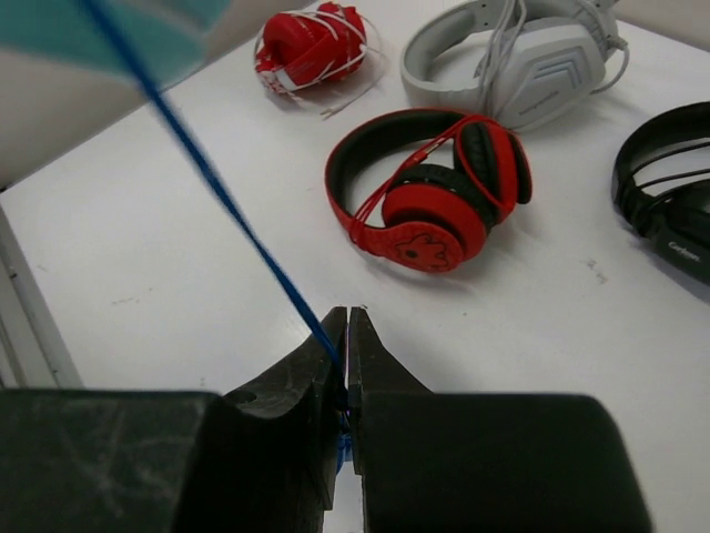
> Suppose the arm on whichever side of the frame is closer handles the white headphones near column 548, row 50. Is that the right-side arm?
yes
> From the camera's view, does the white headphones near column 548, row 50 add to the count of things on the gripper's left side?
no
